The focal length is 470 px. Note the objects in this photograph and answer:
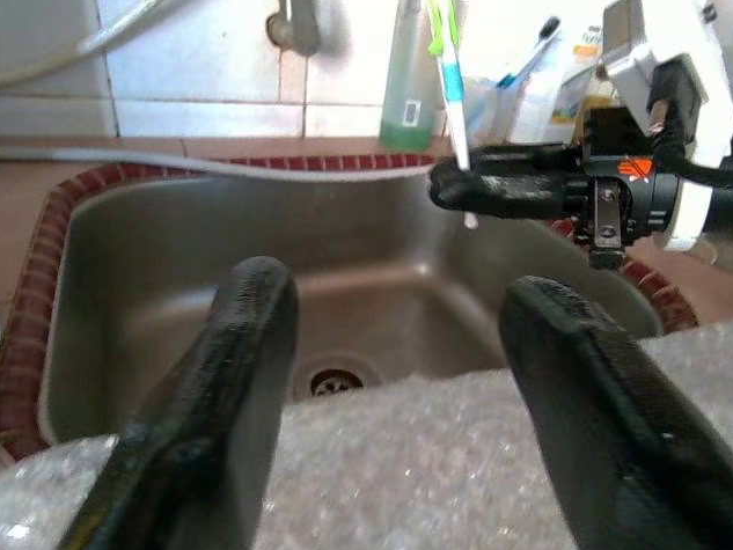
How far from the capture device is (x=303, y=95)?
51.7 cm

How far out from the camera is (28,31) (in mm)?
390

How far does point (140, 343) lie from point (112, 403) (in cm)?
7.8

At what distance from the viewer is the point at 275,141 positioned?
510mm

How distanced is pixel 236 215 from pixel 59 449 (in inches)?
12.91

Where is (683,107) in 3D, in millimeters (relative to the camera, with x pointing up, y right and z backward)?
(66, 124, -180)

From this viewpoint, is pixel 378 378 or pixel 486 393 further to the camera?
pixel 378 378

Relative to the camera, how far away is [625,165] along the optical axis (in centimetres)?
21.0

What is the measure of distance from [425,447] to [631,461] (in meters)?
0.12

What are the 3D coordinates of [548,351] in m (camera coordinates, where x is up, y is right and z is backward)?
(-0.014, 0.032, -0.082)

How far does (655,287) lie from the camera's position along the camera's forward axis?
1.198 feet

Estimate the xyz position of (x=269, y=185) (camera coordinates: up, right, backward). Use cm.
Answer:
(8.5, -9.3, -44.6)

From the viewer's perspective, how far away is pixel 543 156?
24.2 centimetres

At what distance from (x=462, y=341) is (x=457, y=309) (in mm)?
43

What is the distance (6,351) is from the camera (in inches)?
8.56

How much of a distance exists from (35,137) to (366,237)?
33.1 cm

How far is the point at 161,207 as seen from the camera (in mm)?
413

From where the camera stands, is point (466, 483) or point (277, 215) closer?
point (466, 483)

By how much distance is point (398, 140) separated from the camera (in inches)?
21.03

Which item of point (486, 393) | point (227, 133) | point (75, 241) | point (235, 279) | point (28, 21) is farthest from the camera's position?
point (227, 133)

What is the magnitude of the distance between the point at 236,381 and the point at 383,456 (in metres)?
0.11

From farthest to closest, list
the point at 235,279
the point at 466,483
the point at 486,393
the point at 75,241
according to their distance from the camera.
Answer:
the point at 75,241 → the point at 486,393 → the point at 466,483 → the point at 235,279
